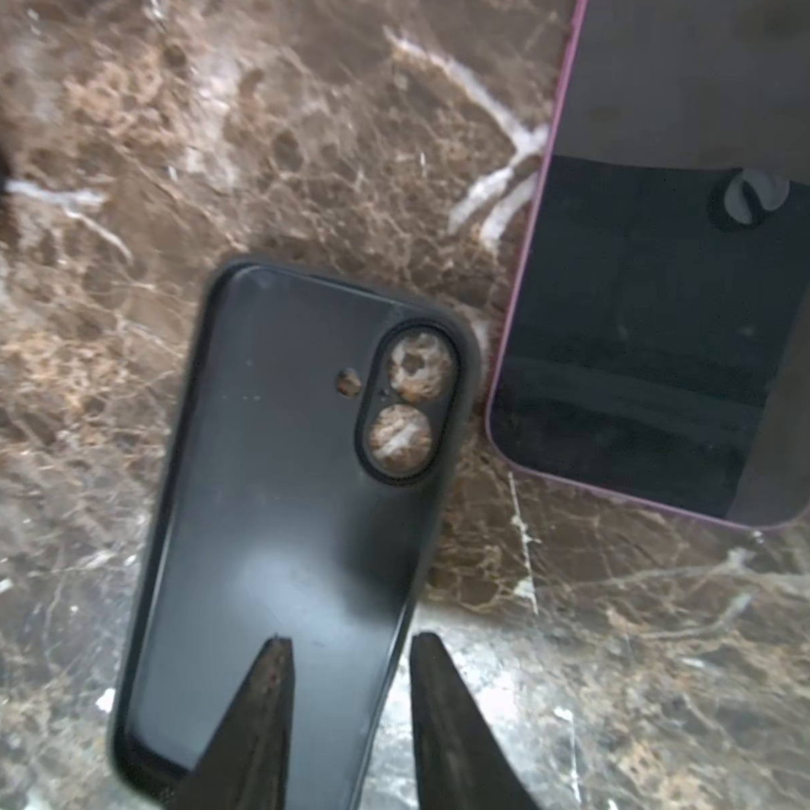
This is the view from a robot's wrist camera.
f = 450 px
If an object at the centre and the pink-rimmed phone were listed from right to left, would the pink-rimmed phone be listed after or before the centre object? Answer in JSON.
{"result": "before"}

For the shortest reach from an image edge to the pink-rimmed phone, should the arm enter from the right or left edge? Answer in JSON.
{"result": "right"}

